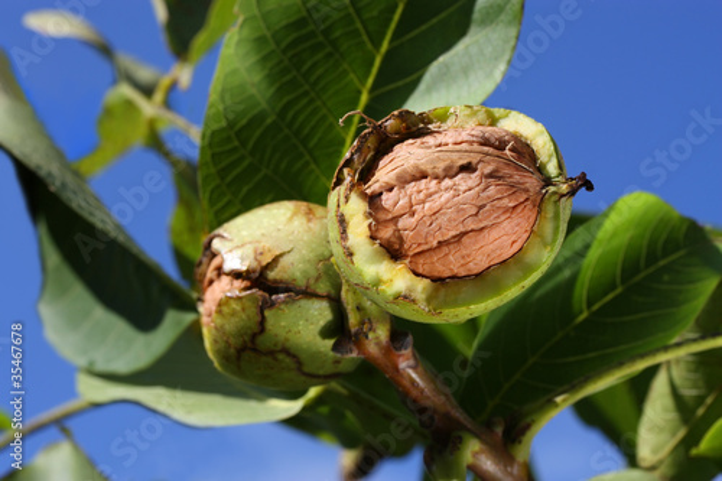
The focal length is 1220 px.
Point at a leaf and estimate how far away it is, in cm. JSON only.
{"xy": [191, 389], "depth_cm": 30.2}
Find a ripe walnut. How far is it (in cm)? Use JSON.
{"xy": [448, 210], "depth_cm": 22.7}
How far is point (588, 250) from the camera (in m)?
0.28
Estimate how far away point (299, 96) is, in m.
0.27
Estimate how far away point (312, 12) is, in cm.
26.8
